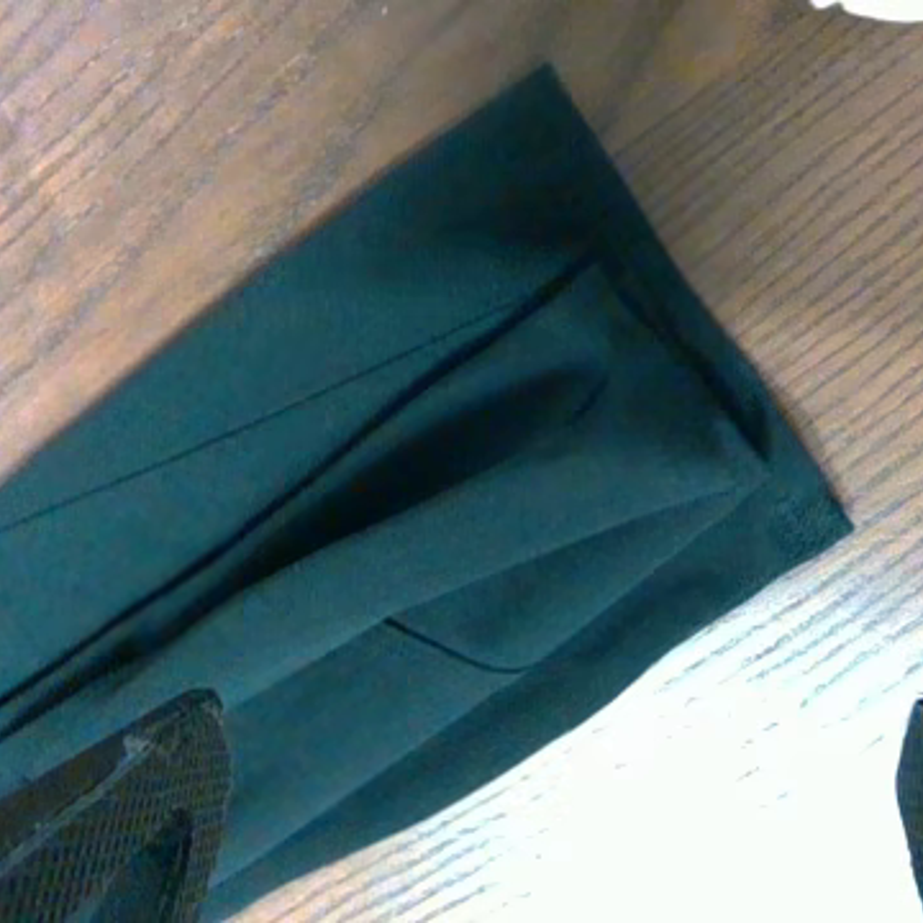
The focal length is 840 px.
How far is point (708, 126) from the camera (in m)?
0.19
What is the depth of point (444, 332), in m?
0.20
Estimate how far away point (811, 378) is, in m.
0.19
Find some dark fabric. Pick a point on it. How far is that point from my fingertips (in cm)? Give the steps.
Where the fingertips would meet: pixel (562, 763), depth ≈ 9.5 cm
Dark fabric: pixel (444, 478), depth ≈ 20.6 cm
Ahead = object depth - fingertip depth = 20.6 - 9.5 = 11.1 cm
Right of the fingertips ≈ -2.9 cm
Down from the fingertips ≈ -3.0 cm
Total distance = √(ahead² + right² + down²) = √(11.1² + (-2.9)² + (-3.0)²) = 11.9 cm
